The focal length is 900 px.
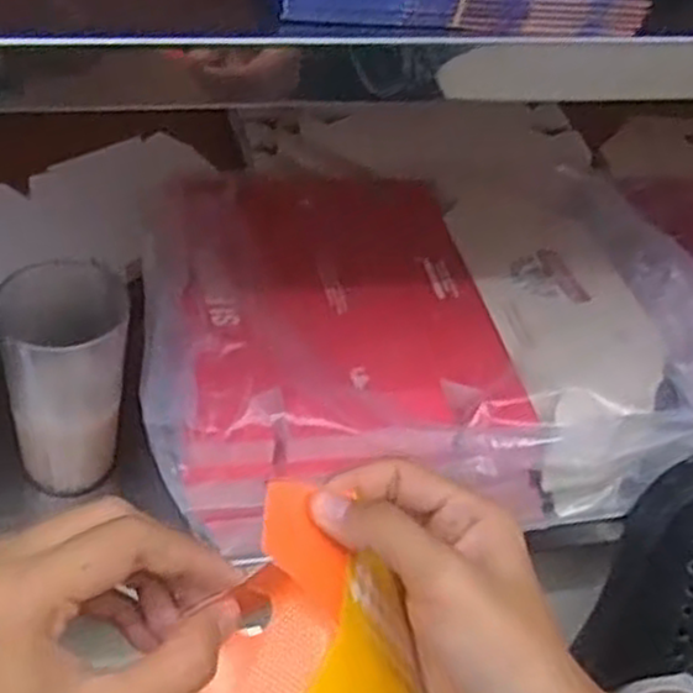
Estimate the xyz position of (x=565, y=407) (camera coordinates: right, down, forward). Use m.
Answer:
(0.144, 0.039, 0.619)

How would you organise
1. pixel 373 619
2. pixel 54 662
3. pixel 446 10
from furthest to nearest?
1. pixel 446 10
2. pixel 373 619
3. pixel 54 662

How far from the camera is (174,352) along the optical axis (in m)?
0.624

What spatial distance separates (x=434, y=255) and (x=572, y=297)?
112mm

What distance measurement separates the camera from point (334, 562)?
312 millimetres

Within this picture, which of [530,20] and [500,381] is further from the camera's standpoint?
[500,381]

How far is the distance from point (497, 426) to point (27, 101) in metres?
0.483

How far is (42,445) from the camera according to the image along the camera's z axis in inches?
22.89

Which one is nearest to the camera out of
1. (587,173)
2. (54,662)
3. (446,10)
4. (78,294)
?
(54,662)

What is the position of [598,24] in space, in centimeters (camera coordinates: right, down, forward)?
(11.2, -14.4, 40.1)

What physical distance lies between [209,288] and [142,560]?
416 millimetres

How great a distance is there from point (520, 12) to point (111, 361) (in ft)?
1.071

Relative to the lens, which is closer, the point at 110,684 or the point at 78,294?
the point at 110,684

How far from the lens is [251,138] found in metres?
0.909

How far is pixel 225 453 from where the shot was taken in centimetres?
56.3

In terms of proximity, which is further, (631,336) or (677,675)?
(631,336)

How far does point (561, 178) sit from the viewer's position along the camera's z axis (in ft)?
2.540

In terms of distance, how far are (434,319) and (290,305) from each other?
108mm

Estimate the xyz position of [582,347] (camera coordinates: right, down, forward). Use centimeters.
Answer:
(17.2, 0.0, 67.9)

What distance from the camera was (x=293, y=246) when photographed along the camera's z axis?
0.708 meters

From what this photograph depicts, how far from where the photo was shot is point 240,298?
2.158ft

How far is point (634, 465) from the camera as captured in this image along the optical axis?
0.686 metres

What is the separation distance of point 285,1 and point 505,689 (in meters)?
0.269
